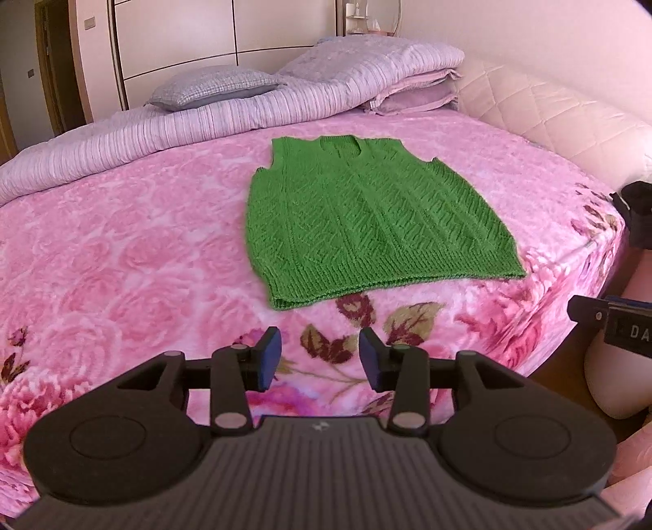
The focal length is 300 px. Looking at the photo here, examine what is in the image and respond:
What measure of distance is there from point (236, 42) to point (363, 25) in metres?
0.899

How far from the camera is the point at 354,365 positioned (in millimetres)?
276

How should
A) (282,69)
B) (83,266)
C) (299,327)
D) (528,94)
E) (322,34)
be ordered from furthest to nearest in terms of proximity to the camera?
(322,34)
(282,69)
(528,94)
(83,266)
(299,327)

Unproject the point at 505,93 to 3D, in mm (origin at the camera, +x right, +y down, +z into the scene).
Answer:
(696, -628, 855)

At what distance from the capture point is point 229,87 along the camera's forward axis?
82.8 centimetres

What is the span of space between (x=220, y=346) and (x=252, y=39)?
2218 millimetres

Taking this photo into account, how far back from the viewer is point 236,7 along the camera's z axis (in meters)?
1.492

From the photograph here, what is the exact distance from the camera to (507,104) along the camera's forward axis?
33.95 inches

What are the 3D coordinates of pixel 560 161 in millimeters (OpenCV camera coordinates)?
(753, -307, 688)

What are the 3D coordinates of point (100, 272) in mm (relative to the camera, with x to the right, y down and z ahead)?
(-349, 22, 383)

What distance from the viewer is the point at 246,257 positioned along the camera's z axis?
40.2cm

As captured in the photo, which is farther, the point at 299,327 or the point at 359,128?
the point at 359,128

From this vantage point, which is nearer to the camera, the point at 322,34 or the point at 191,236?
the point at 191,236

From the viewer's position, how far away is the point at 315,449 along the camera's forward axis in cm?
5.1

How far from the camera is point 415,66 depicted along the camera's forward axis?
894mm

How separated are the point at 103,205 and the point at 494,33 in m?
1.598

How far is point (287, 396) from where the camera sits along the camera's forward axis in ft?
0.835

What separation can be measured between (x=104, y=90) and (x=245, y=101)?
149.0 cm

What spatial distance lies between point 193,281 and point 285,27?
2218 mm

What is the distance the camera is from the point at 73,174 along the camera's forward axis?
681 mm

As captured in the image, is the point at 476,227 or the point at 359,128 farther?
the point at 359,128

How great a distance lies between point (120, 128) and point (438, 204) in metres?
0.899

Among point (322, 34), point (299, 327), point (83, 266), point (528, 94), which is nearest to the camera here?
point (299, 327)
